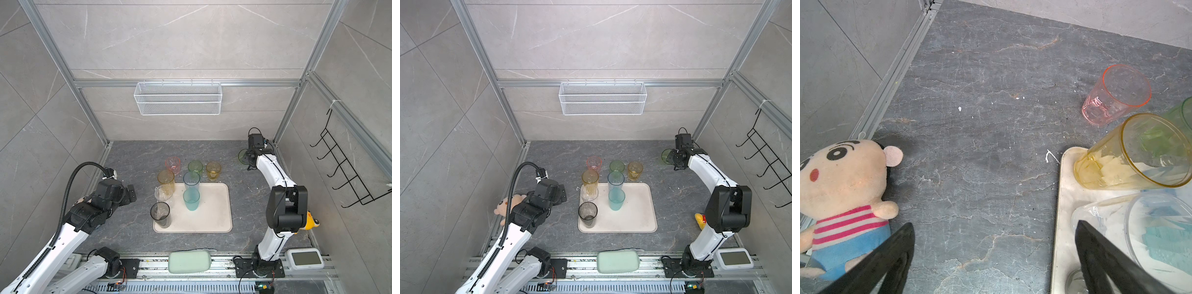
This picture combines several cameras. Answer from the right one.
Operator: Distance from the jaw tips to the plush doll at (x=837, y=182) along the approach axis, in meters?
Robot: Estimated 0.102 meters.
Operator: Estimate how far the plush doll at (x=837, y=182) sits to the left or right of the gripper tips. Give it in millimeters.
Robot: From here, 202 millimeters to the left.
